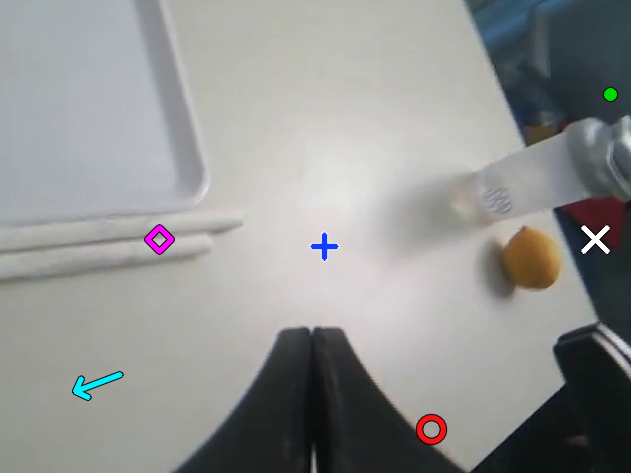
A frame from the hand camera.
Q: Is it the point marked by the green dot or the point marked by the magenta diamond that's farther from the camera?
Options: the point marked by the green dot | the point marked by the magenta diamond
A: the point marked by the green dot
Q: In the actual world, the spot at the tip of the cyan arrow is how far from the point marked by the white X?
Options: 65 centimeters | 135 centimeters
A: 135 centimeters
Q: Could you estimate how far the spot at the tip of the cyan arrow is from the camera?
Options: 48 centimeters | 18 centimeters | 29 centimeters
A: 29 centimeters
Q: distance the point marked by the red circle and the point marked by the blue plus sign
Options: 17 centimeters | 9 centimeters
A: 17 centimeters
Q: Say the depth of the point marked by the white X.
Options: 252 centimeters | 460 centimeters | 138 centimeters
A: 138 centimeters
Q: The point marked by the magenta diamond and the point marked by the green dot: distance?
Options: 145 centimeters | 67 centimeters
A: 145 centimeters
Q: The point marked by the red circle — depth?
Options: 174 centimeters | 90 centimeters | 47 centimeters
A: 47 centimeters
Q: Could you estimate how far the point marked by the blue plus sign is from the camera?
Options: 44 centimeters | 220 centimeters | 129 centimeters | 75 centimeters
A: 44 centimeters
